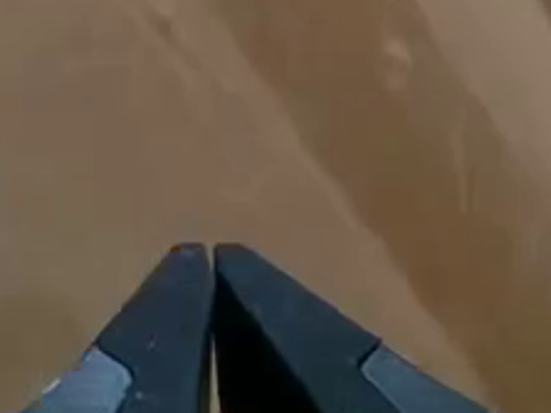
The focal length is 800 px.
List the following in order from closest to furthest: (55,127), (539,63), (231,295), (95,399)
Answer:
(95,399)
(231,295)
(55,127)
(539,63)

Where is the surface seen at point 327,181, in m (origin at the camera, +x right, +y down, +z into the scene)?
(0.008, -0.004, 0.129)

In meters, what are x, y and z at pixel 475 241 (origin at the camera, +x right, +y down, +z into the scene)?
(0.032, 0.005, 0.138)

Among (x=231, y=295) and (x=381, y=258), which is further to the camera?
(x=381, y=258)

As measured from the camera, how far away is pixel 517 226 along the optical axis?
0.139 metres

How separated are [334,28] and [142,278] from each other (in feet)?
0.159

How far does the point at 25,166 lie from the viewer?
115 millimetres

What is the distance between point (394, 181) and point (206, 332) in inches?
2.43

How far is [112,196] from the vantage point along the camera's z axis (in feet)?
0.391

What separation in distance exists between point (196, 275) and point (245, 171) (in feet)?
0.117

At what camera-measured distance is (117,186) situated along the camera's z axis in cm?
11.9

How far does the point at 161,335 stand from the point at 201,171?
1.96 inches

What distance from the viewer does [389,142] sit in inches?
5.13

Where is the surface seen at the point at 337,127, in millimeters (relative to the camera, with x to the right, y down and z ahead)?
(9, -12, 128)

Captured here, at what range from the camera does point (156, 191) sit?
0.397 feet

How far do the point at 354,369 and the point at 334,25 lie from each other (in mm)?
67

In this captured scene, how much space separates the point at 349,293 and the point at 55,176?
0.166 ft

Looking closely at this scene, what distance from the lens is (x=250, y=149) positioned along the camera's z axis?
124 mm

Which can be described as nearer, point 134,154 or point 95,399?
point 95,399

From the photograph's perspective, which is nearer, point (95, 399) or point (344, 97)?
point (95, 399)

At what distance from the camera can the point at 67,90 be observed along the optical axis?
11.5 centimetres

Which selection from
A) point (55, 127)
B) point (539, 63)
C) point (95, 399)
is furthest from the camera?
point (539, 63)

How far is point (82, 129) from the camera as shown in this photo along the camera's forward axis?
0.116 metres
